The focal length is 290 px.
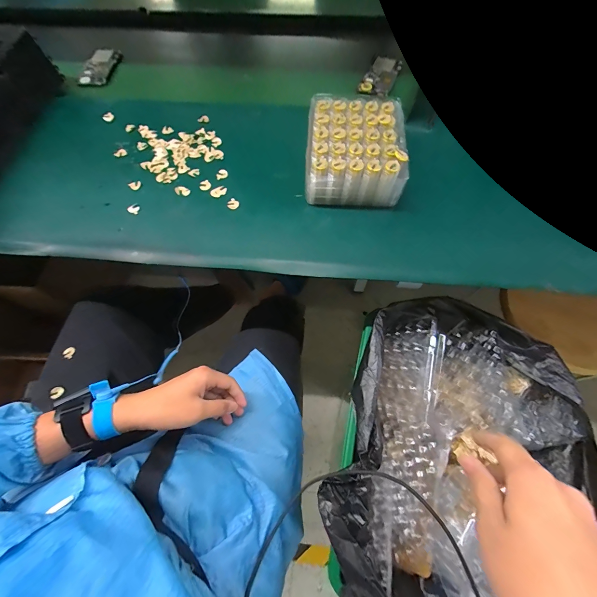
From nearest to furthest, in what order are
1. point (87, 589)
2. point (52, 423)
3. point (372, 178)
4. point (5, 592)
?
point (5, 592) → point (87, 589) → point (52, 423) → point (372, 178)

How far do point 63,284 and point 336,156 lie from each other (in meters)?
0.982

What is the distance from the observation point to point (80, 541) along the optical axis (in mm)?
208

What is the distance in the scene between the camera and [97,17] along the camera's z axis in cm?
68.1

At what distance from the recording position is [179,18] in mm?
645

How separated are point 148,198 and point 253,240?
0.209 meters

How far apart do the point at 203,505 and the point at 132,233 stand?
0.398 meters

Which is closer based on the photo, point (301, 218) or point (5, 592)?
point (5, 592)

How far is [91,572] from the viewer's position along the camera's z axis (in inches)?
7.58

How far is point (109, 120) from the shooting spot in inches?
22.00

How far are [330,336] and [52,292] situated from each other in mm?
953

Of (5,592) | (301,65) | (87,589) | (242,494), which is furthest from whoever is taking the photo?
(301,65)

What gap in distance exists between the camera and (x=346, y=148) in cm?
42.5

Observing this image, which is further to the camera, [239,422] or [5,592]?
[239,422]

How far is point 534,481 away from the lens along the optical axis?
0.647 ft

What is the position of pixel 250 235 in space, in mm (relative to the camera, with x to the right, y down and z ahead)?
(-73, -96, 436)

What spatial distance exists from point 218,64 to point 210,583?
3.191ft

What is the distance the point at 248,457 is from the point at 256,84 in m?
0.874

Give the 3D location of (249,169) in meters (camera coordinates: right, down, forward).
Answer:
(-0.085, -0.221, 0.488)

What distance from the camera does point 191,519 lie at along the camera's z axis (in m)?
0.339

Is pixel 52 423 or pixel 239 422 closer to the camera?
pixel 52 423

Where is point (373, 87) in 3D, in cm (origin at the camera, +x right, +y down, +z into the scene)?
(15.5, -43.6, 58.9)

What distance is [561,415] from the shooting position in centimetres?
43.8
